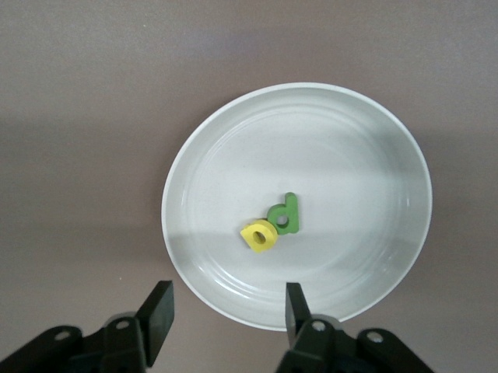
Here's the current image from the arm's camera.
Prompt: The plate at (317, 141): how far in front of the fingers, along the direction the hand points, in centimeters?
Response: 7

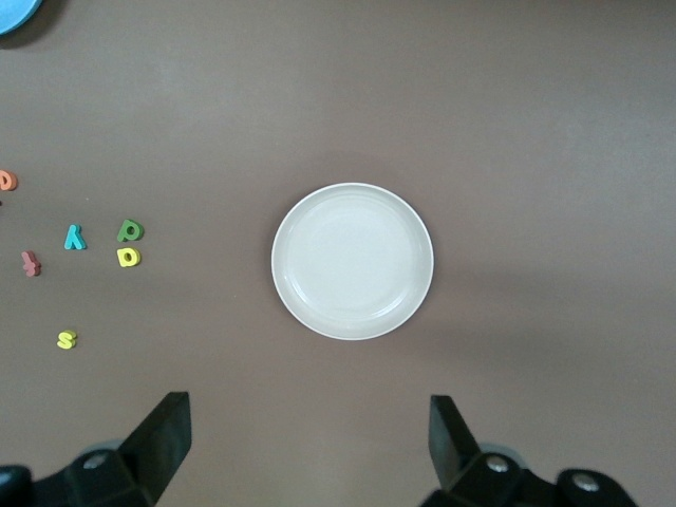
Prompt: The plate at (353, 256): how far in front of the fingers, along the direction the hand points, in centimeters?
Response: 36

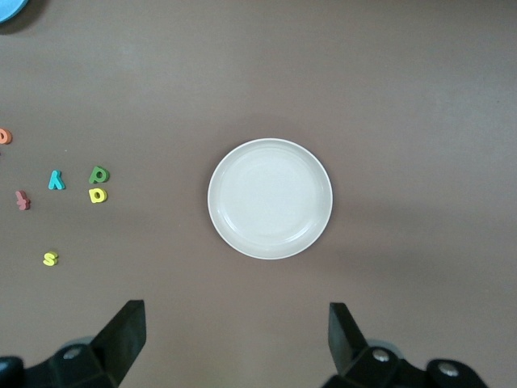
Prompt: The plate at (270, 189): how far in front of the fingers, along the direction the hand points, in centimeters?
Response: 36

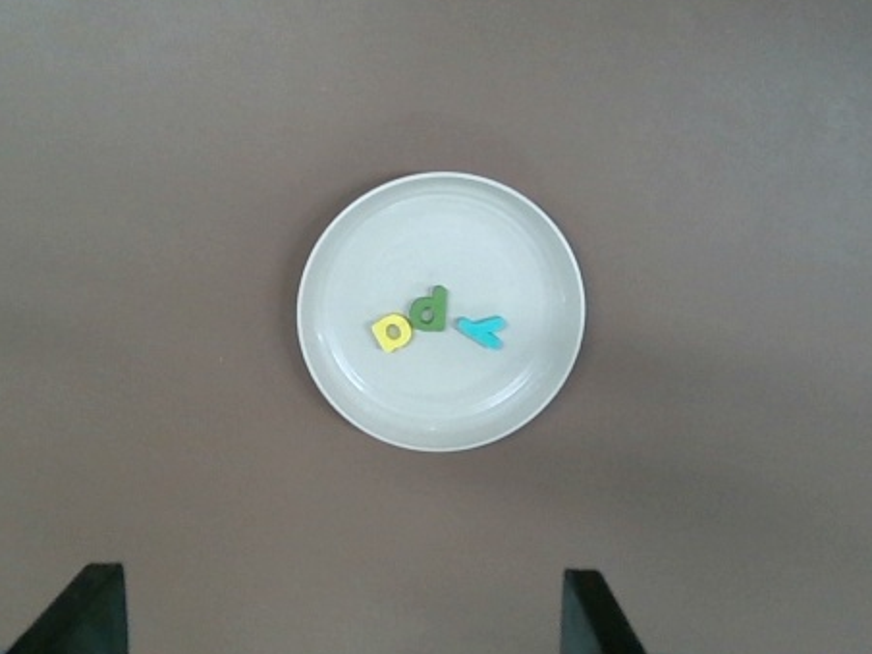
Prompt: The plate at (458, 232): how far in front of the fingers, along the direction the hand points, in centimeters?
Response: 37

